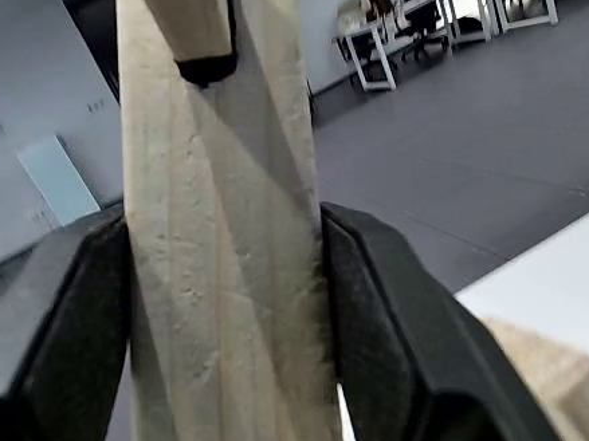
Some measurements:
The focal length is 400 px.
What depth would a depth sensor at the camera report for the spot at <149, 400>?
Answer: 3.1 inches
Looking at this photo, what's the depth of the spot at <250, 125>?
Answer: 3.3 inches
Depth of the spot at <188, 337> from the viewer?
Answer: 3.1 inches
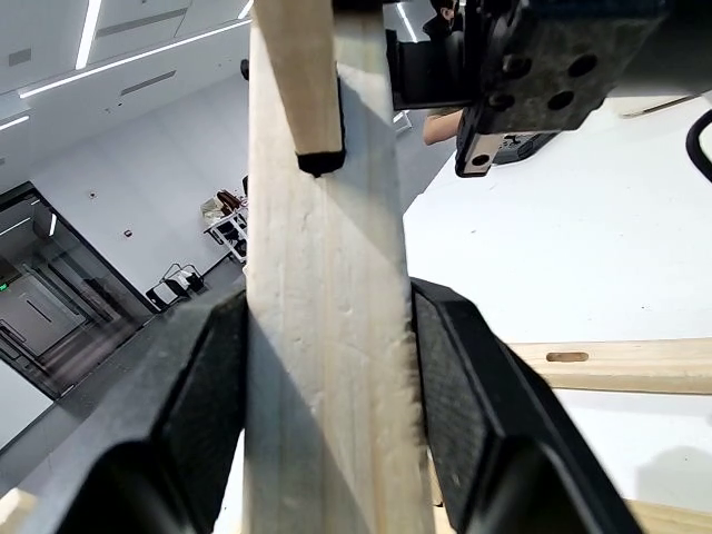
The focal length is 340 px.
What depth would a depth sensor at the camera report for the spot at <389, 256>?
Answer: 3.4 inches
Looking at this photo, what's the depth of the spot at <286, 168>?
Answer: 3.6 inches
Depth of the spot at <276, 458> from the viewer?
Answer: 2.9 inches
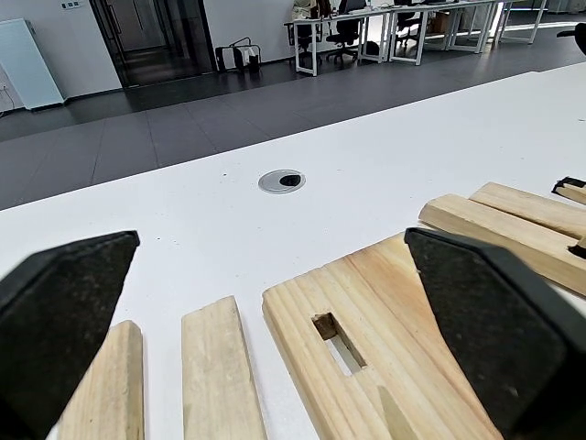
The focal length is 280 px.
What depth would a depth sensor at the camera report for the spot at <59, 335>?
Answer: 2.5 inches
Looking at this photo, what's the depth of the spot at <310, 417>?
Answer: 5.7 inches
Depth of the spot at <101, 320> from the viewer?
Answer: 3.0 inches
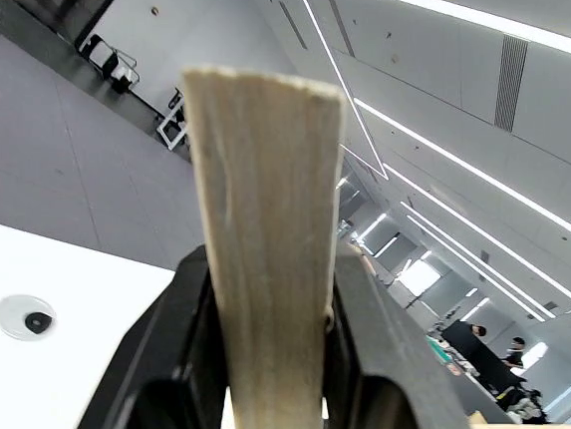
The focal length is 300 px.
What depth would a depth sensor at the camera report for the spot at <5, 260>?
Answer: 13.3 inches
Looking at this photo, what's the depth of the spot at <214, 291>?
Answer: 2.5 inches
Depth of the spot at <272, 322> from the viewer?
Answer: 2.5 inches
